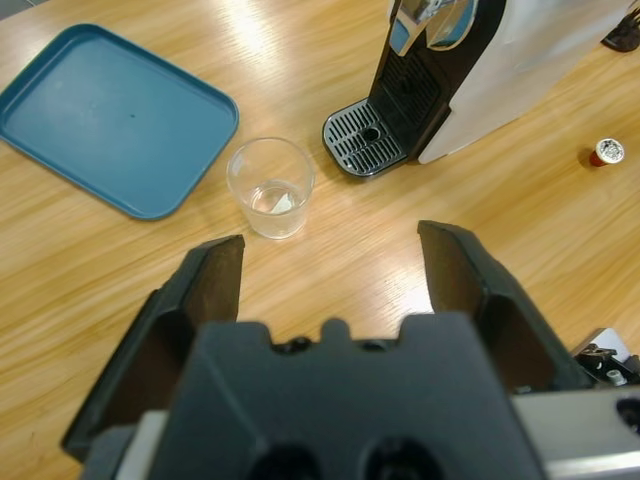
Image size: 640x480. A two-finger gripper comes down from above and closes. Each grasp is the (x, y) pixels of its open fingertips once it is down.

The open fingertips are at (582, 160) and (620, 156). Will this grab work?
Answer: Yes

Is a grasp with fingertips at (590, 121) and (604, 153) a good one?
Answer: No

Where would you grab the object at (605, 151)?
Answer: [[589, 138], [612, 173]]

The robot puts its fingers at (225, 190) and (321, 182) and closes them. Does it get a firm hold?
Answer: Yes

